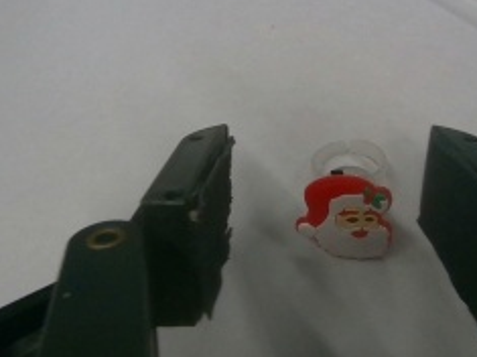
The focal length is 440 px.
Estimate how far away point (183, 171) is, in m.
0.076
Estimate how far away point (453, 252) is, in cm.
8.3
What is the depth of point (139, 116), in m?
0.139
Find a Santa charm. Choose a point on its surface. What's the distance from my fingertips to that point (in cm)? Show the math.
Where the fingertips would meet: pixel (318, 163), depth ≈ 11.2 cm
Santa charm: pixel (346, 224), depth ≈ 10.1 cm
Ahead = object depth - fingertip depth = 10.1 - 11.2 = -1.1 cm
Right of the fingertips ≈ 0.6 cm
Down from the fingertips ≈ 1.3 cm
Straight-line distance = √(ahead² + right² + down²) = √((-1.1)² + 0.6² + 1.3²) = 1.8 cm
